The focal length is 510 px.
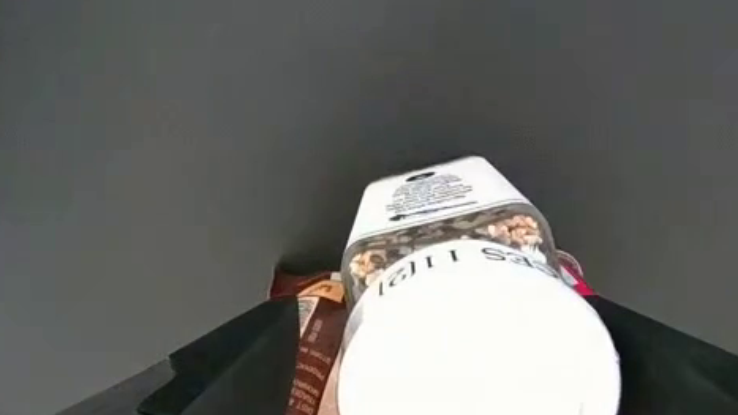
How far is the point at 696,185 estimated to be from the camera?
0.17m

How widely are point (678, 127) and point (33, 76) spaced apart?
0.22 meters

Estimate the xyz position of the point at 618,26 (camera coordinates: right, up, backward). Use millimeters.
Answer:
(80, 58, -163)

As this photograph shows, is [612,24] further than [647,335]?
Yes

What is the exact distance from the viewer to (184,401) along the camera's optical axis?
0.207 feet

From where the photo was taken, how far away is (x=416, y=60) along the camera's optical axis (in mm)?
169

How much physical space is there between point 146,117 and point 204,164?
24 millimetres

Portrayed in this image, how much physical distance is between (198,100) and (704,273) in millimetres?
189

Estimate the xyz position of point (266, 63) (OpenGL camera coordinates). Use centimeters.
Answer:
(-3.3, 4.7, -17.1)

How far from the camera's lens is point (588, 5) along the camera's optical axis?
0.532 feet

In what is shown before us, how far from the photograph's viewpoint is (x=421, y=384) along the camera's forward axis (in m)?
0.08

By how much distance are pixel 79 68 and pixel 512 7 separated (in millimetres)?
143

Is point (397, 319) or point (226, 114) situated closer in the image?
point (397, 319)

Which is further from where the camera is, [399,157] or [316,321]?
[399,157]

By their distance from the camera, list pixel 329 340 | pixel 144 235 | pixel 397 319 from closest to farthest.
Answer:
1. pixel 397 319
2. pixel 329 340
3. pixel 144 235

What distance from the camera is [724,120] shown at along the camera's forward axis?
168mm

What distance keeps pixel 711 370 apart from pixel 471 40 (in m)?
0.12

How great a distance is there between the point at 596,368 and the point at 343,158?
118mm

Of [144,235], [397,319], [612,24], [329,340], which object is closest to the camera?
[397,319]

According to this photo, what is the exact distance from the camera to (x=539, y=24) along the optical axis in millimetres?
164

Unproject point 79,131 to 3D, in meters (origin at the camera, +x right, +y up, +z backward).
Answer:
(-0.099, 0.026, -0.180)

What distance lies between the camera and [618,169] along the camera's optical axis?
17.3 cm

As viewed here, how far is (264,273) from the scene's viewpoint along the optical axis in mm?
188
